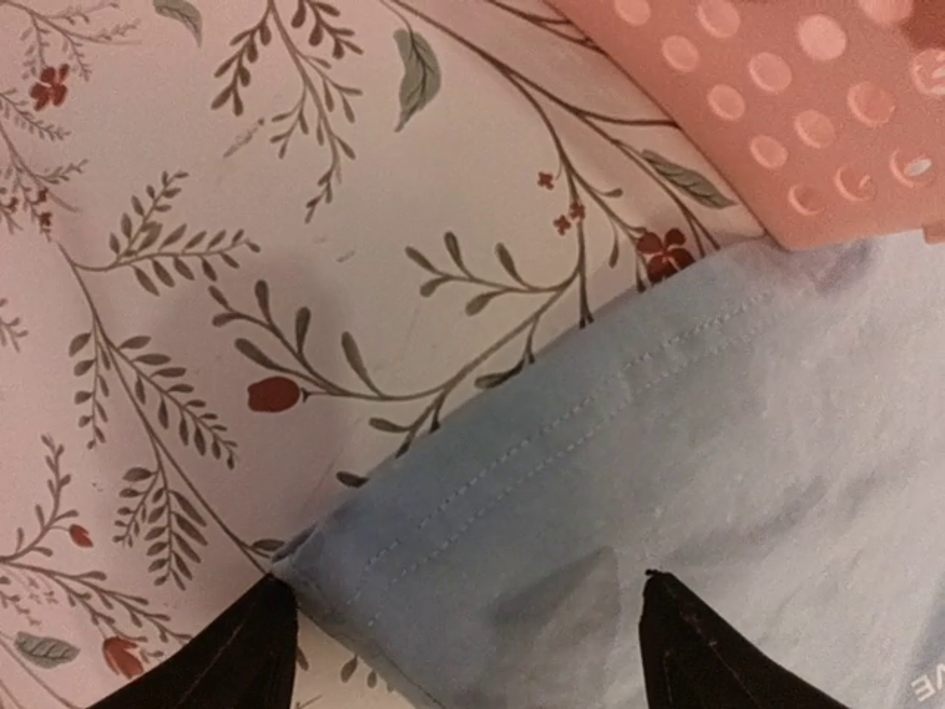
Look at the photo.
- the pink perforated basket at (798, 104) side relative to gripper (left/right): Right
- forward distance from the jaw tips along the gripper's axis to the pink perforated basket at (798, 104): 1.1 in
